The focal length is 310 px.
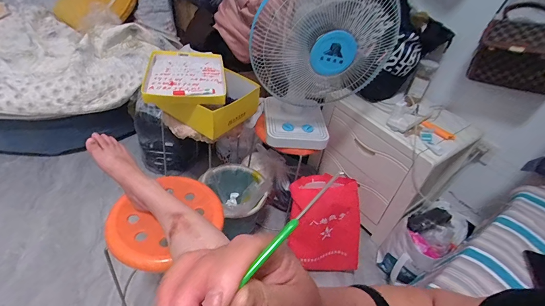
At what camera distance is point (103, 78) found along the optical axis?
4.677 feet

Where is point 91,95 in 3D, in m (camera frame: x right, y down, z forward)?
(-0.809, -0.256, 1.369)

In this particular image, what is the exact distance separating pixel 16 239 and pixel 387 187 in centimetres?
143.1

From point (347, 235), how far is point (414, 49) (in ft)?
2.777

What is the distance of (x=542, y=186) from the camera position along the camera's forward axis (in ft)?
3.383

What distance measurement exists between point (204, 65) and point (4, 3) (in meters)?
1.737

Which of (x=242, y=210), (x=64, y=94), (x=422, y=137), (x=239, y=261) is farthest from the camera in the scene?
(x=64, y=94)

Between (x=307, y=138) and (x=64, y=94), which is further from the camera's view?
(x=64, y=94)

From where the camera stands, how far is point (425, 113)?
1.327 m

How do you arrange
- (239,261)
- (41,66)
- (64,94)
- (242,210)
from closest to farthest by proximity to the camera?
1. (239,261)
2. (242,210)
3. (64,94)
4. (41,66)

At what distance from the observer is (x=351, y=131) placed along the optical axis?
1261 millimetres

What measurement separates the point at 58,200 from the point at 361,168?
1285mm

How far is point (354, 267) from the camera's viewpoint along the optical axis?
1166 mm

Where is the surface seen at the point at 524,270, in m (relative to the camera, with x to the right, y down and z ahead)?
(0.585, 0.272, 0.711)

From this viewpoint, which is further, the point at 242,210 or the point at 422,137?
the point at 422,137

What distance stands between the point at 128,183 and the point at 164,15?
149.2 centimetres

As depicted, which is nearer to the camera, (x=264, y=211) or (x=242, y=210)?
(x=242, y=210)

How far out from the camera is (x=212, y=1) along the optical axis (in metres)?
1.694

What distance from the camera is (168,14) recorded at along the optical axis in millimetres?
1886

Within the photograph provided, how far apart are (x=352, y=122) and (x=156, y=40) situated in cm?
119.8

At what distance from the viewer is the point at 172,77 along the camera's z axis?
111.0cm

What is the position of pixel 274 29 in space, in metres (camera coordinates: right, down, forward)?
(0.007, -0.519, 1.280)

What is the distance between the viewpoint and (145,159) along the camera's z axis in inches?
56.82
